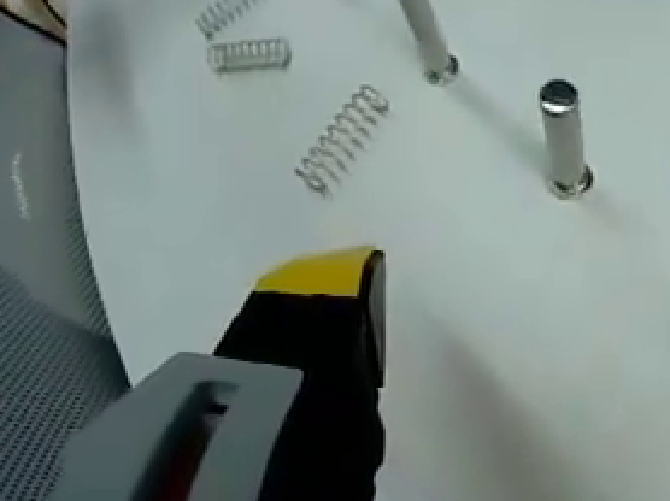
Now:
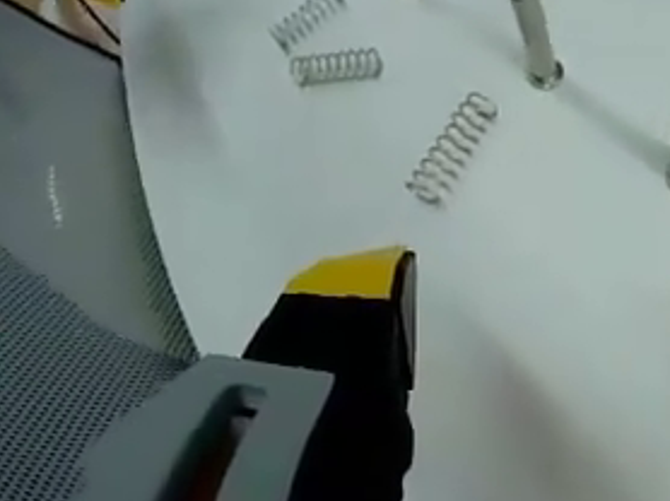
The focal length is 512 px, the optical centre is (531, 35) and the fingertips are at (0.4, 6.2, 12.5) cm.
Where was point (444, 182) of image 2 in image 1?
[332, 171]
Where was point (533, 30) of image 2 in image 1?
[423, 24]
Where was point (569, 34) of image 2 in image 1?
[469, 31]
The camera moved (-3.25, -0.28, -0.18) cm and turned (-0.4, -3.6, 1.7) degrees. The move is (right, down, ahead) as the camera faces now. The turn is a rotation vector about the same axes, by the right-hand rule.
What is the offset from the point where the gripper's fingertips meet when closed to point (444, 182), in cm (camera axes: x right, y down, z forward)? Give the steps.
Match in image 1: (332, 171)
Lens distortion: too large to triangulate
Depth ≈ 20.8 cm
Right of the camera ≈ -3.7 cm
Down from the camera ≈ 6.2 cm
Offset = (right, down, depth) − fingertips = (-3.7, 6.2, 20.8) − (0.4, 6.2, 12.5) = (-4.1, 0.0, 8.3) cm
Is that point where the fingertips would close? no
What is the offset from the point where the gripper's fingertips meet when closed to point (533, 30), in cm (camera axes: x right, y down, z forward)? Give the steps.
Match in image 1: (423, 24)
Lens distortion: small
Corrected for the turn = (423, 24) rotated by (0.4, 3.6, -1.7) degrees = (456, 23)
Disparity in x = 456 − 533 = -77 px
Pixels from centre = 456 − 531 = -75 px
Depth = (focal length × move right − pixels from centre × move ahead) ÷ disparity = (512 × (-3.25) − (-75) × (-0.18)) ÷ (-77) = (-1664 − 13.5) ÷ (-77) = -1677.5 ÷ (-77) = 21.8 cm
Right of the camera = (x − centre x) × depth ÷ focal length = (533 − 531) × 21.8 ÷ 512 = 0.1 cm
Down from the camera = (y − centre y) × depth ÷ focal length = (30 − 35) × 21.8 ÷ 512 = -0.2 cm
Offset = (right, down, depth) − fingertips = (0.1, -0.2, 21.8) − (0.4, 6.2, 12.5) = (-0.3, -6.4, 9.3) cm
Is that point where the fingertips would close? no
